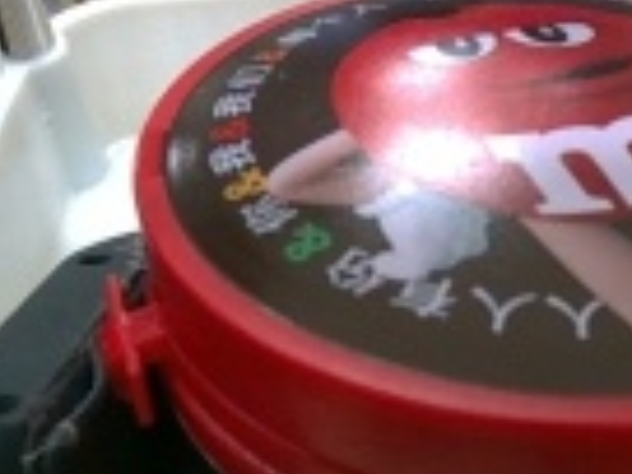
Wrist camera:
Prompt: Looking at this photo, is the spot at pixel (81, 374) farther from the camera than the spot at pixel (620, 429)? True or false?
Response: true

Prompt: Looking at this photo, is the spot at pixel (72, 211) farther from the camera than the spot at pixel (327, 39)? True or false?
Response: true

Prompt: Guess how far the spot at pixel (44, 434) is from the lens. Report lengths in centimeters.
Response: about 7.3 centimetres

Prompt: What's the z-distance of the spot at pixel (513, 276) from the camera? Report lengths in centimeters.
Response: about 6.3 centimetres

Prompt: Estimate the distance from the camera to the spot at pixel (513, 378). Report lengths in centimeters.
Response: about 5.6 centimetres

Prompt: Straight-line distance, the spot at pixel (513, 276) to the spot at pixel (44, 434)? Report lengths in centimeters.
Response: about 3.4 centimetres

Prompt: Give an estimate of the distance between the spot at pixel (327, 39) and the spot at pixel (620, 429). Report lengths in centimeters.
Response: about 4.9 centimetres

